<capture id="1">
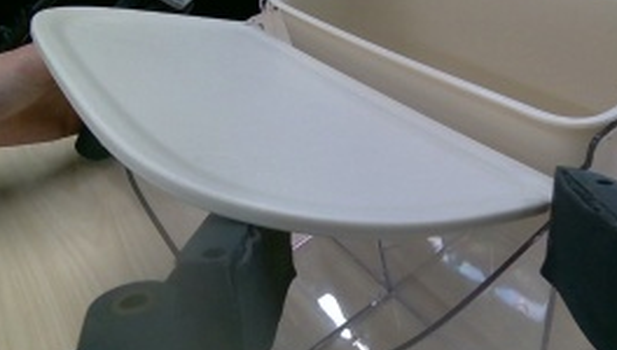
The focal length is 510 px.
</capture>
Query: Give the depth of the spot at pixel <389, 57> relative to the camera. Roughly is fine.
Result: It's 16 cm away.
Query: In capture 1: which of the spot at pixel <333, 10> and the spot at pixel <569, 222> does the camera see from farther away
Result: My answer is the spot at pixel <333, 10>.
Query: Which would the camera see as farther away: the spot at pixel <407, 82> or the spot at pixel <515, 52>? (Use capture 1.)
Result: My answer is the spot at pixel <515, 52>.
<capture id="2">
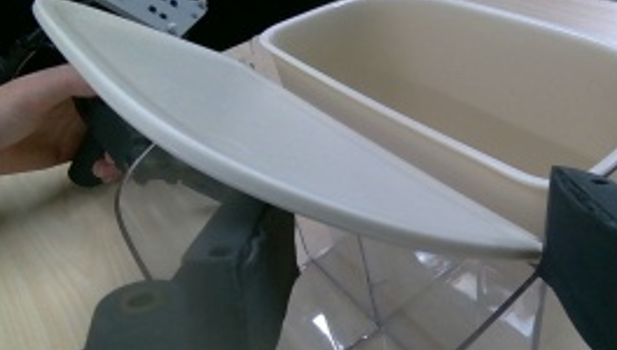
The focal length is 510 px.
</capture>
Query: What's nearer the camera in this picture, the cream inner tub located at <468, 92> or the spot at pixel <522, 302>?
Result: It looks like the spot at pixel <522, 302> is nearer.
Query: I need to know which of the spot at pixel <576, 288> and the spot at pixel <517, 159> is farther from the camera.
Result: Farther: the spot at pixel <517, 159>
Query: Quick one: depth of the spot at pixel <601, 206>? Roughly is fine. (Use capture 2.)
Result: It's 8 cm away.
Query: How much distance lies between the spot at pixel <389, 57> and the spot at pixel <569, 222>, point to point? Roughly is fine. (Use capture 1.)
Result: Around 9 cm, point to point.
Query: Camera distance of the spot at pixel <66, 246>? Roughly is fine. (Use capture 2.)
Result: That's 37 cm.
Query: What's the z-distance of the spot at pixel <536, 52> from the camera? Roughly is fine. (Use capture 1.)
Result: Roughly 19 cm from the viewpoint.
